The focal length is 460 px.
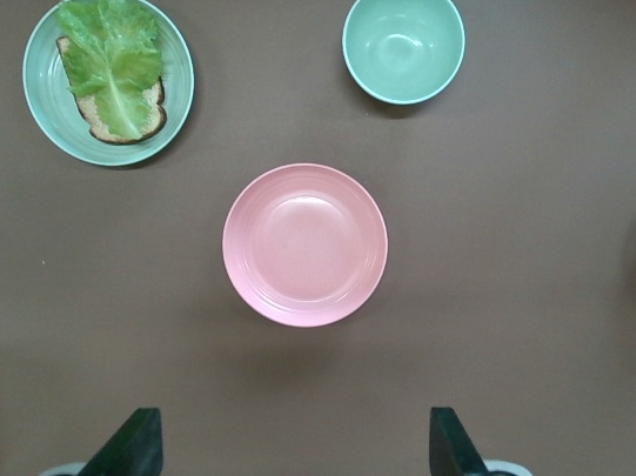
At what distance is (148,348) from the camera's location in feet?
1.931

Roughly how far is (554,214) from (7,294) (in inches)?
27.72

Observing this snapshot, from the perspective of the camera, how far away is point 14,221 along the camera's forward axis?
0.579m

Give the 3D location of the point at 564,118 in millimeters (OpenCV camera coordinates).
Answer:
(306, -149, 558)

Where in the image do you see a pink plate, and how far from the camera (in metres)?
(303, 246), 0.574 metres

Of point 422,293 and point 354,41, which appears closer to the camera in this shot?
point 354,41

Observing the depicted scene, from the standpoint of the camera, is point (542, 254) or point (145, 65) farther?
point (542, 254)

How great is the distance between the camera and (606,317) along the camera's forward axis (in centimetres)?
57.5

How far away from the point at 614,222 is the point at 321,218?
1.215 ft

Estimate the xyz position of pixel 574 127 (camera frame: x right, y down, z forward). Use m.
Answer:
(0.318, -0.137, 0.559)

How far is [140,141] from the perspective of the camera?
0.566 meters

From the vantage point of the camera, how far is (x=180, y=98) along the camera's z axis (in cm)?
55.5

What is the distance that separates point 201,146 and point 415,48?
0.286m

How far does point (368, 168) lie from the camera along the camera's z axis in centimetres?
56.8

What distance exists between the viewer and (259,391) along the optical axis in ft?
1.936

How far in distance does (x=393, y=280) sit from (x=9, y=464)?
564 mm

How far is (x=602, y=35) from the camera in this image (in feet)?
1.805
